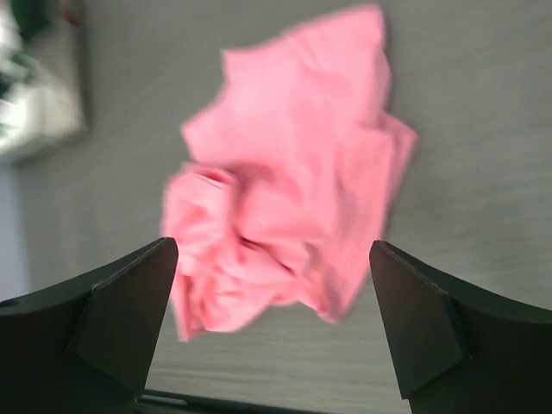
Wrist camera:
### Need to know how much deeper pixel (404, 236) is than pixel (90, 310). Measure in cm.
18.5

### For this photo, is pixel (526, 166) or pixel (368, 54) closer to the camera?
pixel (526, 166)

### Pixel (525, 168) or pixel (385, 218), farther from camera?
pixel (385, 218)

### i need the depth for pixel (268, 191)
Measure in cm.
32.9

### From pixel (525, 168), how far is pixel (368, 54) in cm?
14.4

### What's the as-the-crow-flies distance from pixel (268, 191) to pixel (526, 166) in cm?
20.4

